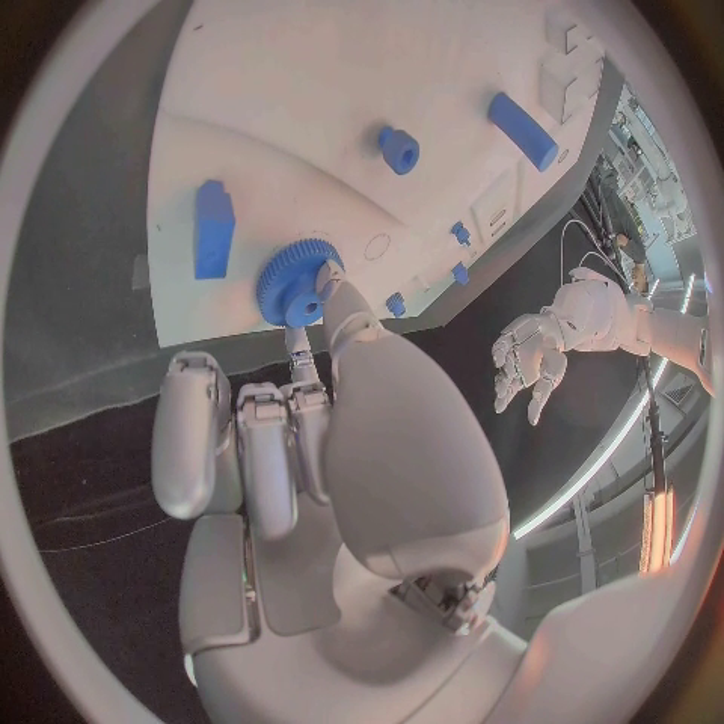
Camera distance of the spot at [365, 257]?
About 0.154 m.

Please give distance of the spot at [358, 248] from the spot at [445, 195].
It comes to 0.076 m.

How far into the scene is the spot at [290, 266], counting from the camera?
Roughly 0.106 m.

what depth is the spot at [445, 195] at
I'd estimate 0.127 m.

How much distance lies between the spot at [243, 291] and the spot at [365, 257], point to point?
Close to 0.094 m.

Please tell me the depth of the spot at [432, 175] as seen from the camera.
0.101 m, roughly.

